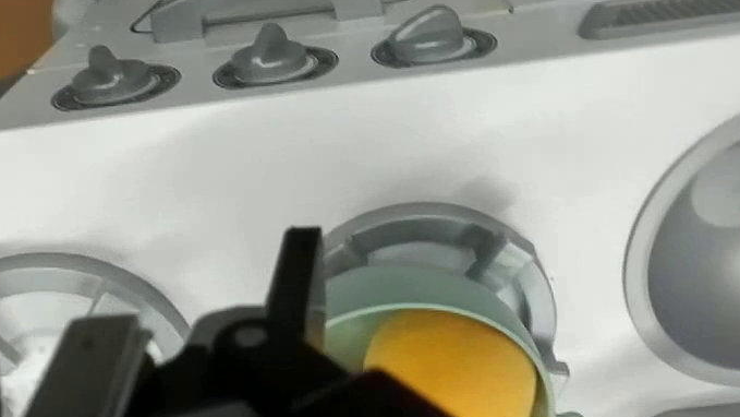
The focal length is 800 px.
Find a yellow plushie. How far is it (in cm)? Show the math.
Position in the image: (447, 355)
Edges: (385, 321), (532, 408)
Size in the image = sqrt((532 - 385)**2 + (408 - 321)**2) = 171 px
Real size ~ 6.7 cm
Distance from the camera = focal length * real size / size in the image = 800 * 6.7 / 171 = 31.3 cm
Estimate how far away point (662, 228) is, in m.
0.374
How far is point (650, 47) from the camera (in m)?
0.331
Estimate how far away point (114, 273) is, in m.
0.351
